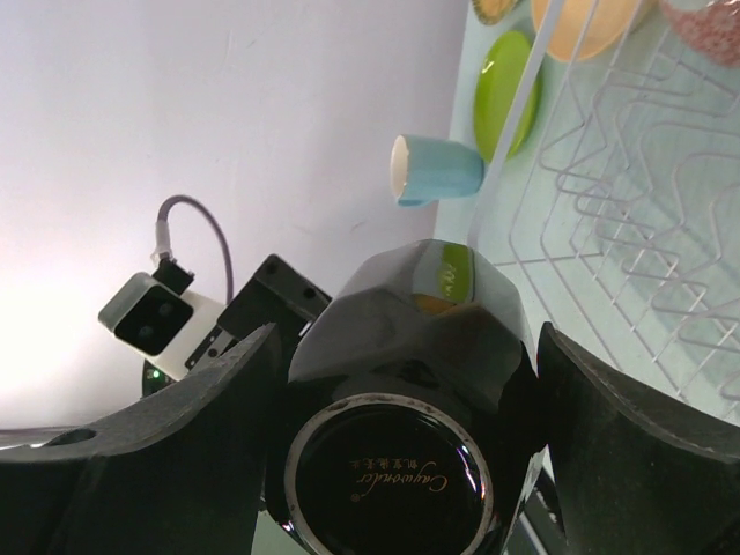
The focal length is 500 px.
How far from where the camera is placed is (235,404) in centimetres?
10.1

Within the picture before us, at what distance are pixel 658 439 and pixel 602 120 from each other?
16.72 inches

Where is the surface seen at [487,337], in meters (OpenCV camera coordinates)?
(0.031, 0.015, 0.127)

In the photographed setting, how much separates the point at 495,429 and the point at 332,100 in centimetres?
76.9

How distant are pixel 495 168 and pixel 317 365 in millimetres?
549

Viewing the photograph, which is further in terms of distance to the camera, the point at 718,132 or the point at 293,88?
the point at 293,88

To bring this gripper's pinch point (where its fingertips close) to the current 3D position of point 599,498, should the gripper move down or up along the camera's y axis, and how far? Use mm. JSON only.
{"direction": "down", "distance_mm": 26}

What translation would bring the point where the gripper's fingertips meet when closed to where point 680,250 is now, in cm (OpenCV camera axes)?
(21.4, -3.7, 19.4)

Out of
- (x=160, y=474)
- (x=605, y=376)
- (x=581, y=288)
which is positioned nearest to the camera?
(x=160, y=474)

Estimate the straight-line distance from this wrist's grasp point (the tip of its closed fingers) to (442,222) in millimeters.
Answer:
679

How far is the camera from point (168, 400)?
0.303ft

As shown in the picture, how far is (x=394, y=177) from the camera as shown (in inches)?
27.25

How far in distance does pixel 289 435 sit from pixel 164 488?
39 millimetres

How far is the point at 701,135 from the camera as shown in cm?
32.4

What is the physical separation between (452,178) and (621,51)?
275mm

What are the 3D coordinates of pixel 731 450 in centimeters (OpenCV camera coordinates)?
(4.5, 2.2, 5.8)

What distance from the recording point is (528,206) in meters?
0.55

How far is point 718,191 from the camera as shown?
0.31 m

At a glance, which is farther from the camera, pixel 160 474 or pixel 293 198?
pixel 293 198

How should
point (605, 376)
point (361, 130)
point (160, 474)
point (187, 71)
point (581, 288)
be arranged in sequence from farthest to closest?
point (361, 130) → point (187, 71) → point (581, 288) → point (605, 376) → point (160, 474)

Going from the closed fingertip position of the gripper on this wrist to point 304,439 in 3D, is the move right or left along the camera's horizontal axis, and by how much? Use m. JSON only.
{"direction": "left", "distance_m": 0.027}

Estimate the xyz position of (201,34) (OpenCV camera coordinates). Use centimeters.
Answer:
(-23.7, -34.6, 72.9)

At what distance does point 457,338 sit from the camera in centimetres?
12.1

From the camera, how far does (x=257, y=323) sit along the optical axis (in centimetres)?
34.7

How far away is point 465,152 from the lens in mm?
658

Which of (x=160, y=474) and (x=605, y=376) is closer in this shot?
(x=160, y=474)

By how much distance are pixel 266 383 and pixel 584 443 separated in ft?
0.24
